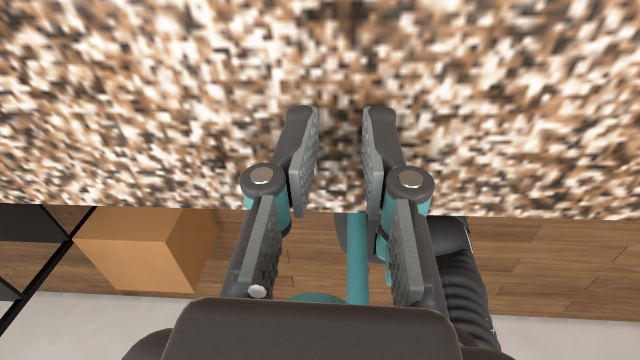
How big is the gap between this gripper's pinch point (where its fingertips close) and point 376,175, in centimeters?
3.4

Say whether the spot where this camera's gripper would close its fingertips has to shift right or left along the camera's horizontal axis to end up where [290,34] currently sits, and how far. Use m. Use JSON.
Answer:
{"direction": "left", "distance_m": 0.019}

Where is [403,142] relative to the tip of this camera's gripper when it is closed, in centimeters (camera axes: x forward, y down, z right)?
(1.3, -0.4, 3.1)

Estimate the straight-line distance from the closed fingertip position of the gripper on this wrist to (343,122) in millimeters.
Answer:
16

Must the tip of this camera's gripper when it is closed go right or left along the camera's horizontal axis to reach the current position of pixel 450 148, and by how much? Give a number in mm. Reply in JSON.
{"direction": "right", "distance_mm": 53}

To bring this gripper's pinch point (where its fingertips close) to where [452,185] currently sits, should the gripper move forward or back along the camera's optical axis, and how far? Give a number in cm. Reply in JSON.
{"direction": "forward", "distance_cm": 2.9}

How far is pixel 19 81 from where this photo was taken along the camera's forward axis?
5.60 inches

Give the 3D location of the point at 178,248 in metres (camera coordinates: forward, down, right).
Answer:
(1.252, 0.266, -0.549)

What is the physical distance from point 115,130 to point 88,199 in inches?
2.52

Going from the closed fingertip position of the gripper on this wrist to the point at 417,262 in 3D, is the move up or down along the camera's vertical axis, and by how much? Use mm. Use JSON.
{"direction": "down", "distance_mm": 34}

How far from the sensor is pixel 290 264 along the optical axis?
1.837m

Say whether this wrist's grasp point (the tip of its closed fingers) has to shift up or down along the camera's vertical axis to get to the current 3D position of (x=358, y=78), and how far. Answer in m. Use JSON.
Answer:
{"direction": "up", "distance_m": 0.028}

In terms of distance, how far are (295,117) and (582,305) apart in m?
2.480

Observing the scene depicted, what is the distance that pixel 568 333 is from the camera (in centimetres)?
194.9

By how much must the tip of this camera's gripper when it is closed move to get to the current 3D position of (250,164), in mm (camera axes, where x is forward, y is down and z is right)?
(29, 5, -43)

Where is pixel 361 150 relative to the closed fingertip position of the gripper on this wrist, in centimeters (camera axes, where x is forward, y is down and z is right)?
(1.5, -0.1, 1.2)

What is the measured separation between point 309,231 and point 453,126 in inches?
59.62

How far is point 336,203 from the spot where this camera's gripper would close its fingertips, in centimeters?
5.1

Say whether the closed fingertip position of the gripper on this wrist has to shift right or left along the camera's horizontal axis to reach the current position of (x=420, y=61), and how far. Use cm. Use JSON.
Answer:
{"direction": "right", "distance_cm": 3.1}

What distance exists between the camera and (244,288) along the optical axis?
0.264 feet
